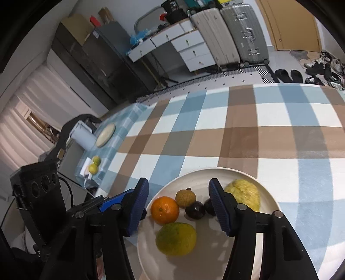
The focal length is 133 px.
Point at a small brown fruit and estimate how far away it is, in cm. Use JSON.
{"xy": [185, 197], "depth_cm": 17.6}
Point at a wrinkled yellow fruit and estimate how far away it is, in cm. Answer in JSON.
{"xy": [244, 194], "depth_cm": 12.0}
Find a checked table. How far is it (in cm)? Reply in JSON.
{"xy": [269, 133], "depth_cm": 18.8}
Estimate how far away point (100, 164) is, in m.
0.646
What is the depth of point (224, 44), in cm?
107.5
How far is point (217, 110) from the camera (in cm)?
28.7
